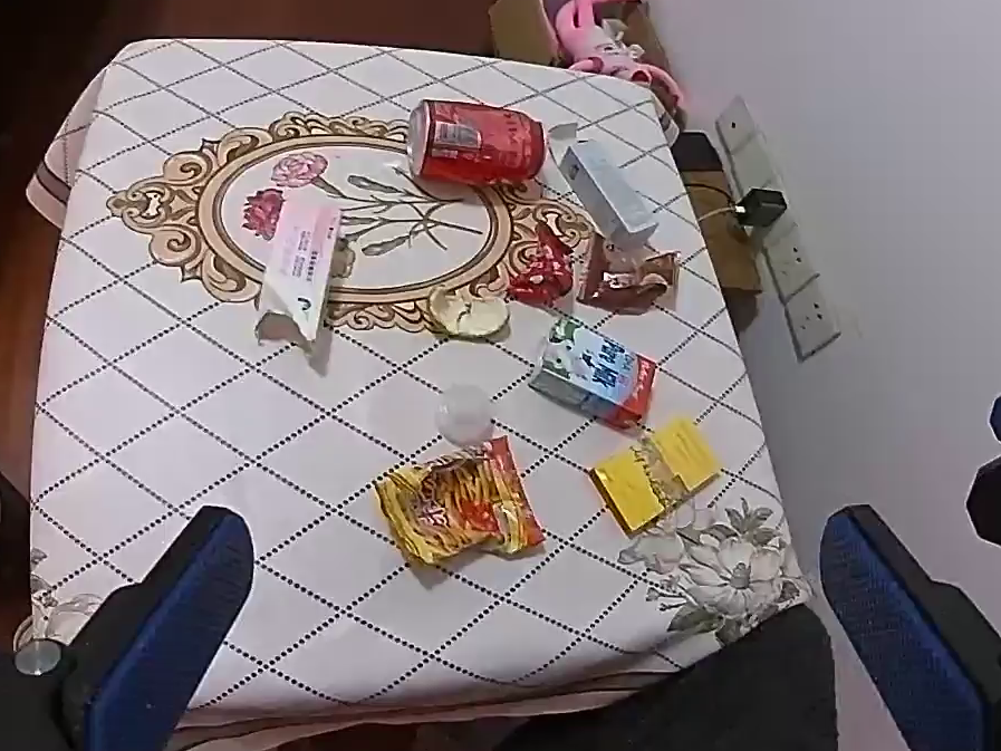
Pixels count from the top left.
What is the direct line distance between the flat orange snack wrapper located at (461, 513) and the toppled red can located at (478, 140) in cm?
28.9 cm
Estimate the camera's range to the flat orange snack wrapper. Measure in cm.
43.8 cm
For my lab report, what is the width of the toppled red can in cm?
7.2 cm
Sanity check: how long is the toppled red can really in cm?
11.7 cm
